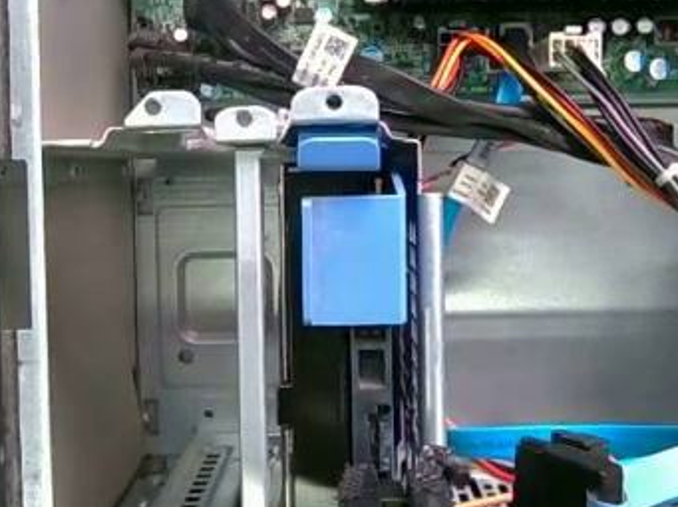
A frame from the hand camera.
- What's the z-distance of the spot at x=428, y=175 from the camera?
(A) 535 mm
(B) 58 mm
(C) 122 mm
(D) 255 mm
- D
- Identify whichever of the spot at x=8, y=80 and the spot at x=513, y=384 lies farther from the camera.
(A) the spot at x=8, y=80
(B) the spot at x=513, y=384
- B
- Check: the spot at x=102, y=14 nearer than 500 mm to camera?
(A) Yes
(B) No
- A
